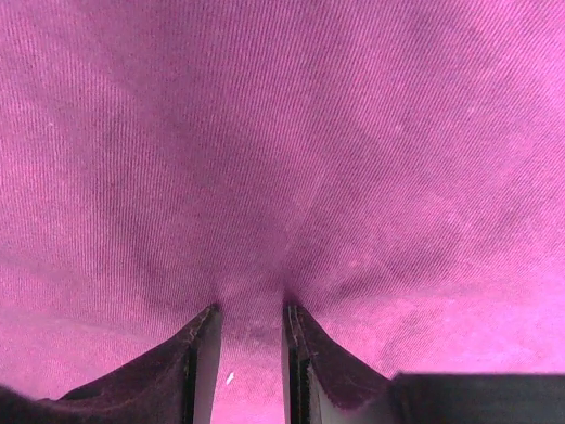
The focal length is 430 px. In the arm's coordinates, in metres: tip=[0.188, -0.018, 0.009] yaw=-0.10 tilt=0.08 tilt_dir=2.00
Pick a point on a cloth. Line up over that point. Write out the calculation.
Cloth: pixel (400, 163)
Where the gripper would land: (249, 312)
Offset right in the image ≈ 0.037 m
Offset up in the image ≈ 0.064 m
Image right, in the arm's axes = (cos(yaw), sin(yaw)) = (cos(-0.10), sin(-0.10)) = (0.995, -0.100)
Image up, in the arm's axes = (-sin(yaw), cos(yaw)) = (0.100, 0.995)
Move = offset right × image right + offset up × image up = 0.037 × (0.995, -0.100) + 0.064 × (0.100, 0.995) = (0.043, 0.060) m
Target = tip + move = (0.188, -0.018) + (0.043, 0.060) = (0.231, 0.042) m
Distance to move = √(0.043² + 0.060²) = 0.074 m
Already lined up (within 0.02 m)? 0.074 ≥ 0.02, so no
